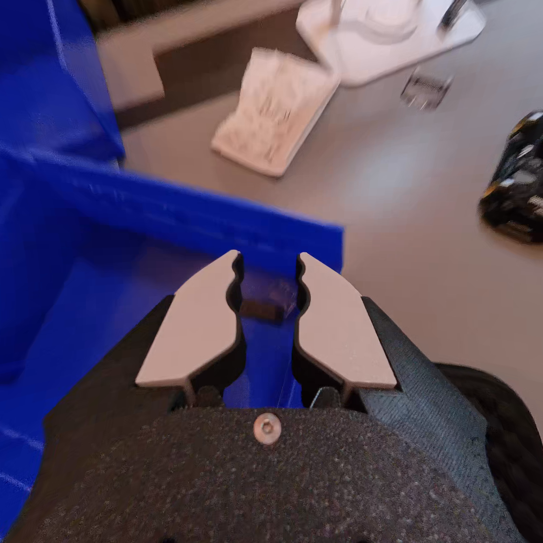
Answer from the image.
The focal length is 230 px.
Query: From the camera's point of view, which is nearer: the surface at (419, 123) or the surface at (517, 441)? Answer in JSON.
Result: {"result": "surface at (517, 441)"}
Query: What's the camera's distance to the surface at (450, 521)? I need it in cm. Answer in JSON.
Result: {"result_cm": 3.8}
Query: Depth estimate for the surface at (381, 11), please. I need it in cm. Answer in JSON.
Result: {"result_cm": 32.4}
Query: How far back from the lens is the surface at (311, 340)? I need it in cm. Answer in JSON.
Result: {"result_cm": 7.4}
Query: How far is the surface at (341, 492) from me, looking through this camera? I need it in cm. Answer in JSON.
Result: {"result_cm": 4.1}
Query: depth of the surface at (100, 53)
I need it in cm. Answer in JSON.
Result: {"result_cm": 35.2}
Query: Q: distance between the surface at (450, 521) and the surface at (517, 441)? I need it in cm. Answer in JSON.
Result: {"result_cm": 23.4}
